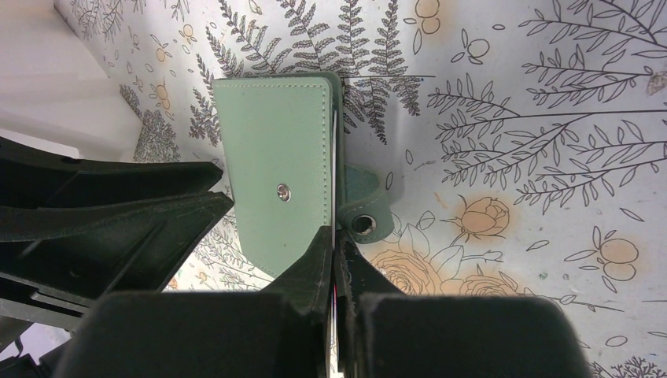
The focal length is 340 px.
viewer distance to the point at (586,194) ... 117 mm
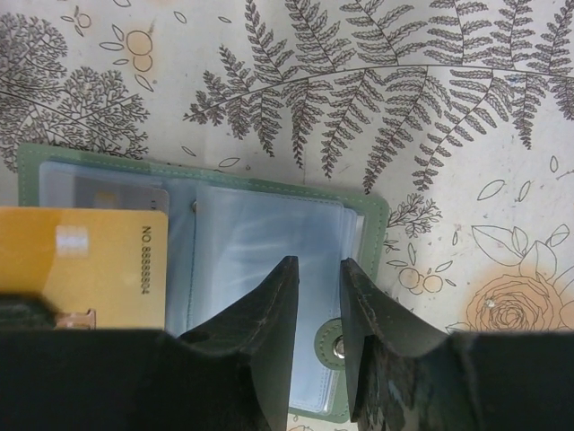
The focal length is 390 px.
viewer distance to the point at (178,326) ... 177 mm
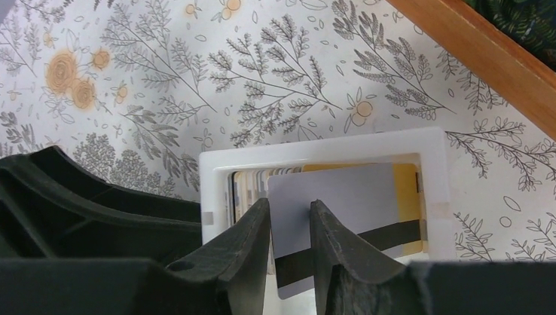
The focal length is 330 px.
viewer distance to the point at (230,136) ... 259 mm
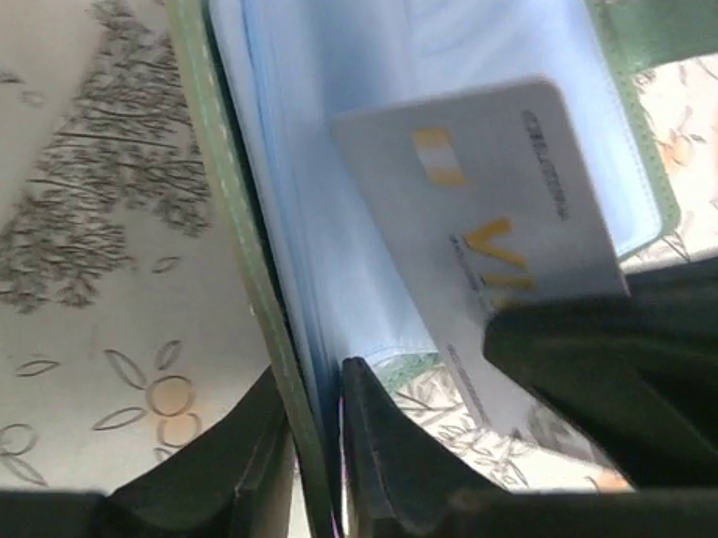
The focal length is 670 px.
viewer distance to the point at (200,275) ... 143 mm
